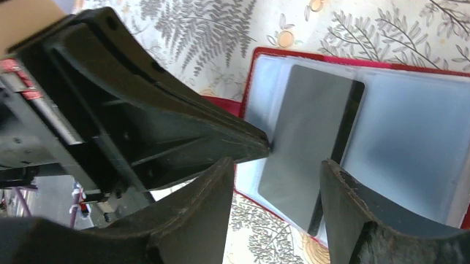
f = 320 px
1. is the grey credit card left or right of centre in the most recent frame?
Right
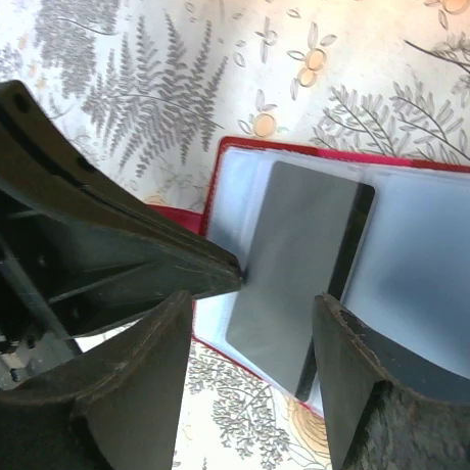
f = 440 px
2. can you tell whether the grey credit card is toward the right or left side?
Right
